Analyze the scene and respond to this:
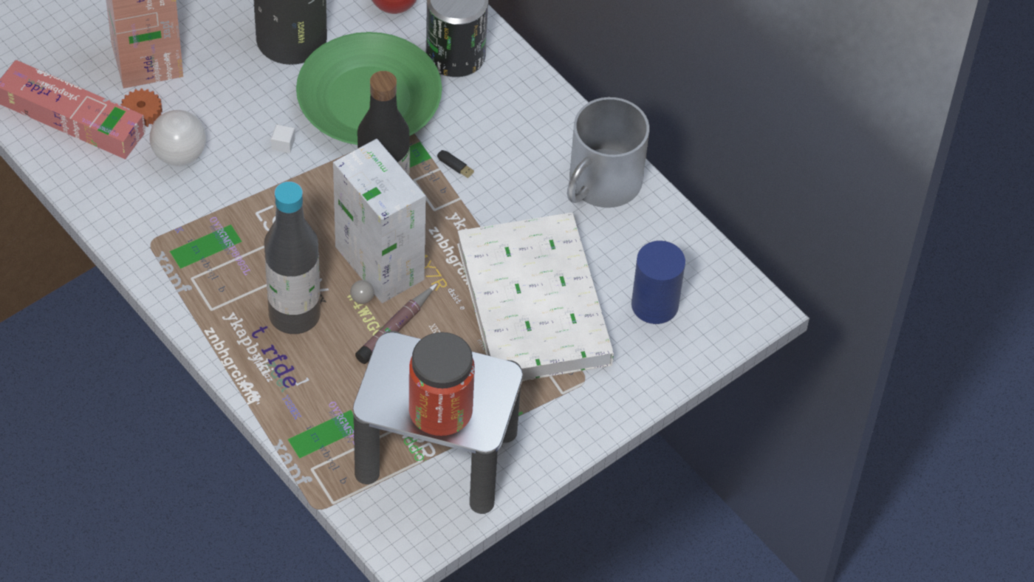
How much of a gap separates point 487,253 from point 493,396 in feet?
0.92

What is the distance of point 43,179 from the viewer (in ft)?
10.82

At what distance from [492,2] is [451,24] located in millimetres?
509

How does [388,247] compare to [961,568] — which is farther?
[961,568]

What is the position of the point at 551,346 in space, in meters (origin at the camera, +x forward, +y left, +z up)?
(3.156, -0.039, -0.063)

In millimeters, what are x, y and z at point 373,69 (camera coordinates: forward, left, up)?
(3405, 176, 271)

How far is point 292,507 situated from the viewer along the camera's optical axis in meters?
4.03

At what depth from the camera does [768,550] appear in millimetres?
4015

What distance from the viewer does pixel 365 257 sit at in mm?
3184

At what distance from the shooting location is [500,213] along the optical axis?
129.68 inches

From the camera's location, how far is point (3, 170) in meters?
3.93

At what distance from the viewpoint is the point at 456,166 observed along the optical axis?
3.32 metres

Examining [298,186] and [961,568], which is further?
[961,568]

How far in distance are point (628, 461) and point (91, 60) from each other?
110.7 cm

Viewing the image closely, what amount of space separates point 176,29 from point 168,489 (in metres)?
0.94

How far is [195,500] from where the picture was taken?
4.03 meters

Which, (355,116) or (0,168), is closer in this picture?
(355,116)
